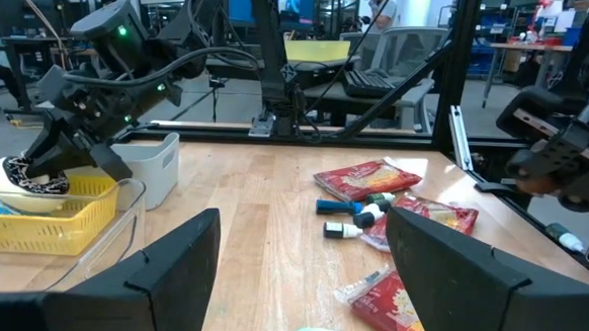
Which side edge of the image, right or left, would the basket located at (x=41, y=214) reach first if pushed sideways along the shortest route out? Answer: left
Is there more horizontal room between the donut located at (x=31, y=176) and the left edge of the photo than between it and the right edge? Answer: no
With sorted(objs, key=lambda o: -o.x), would the basket located at (x=41, y=214) appear after or before a detection at the image's centre column? Answer: after
Would the donut located at (x=31, y=176) be cut away before the middle if you cropped the photo bit by bit from its right side? Answer: no
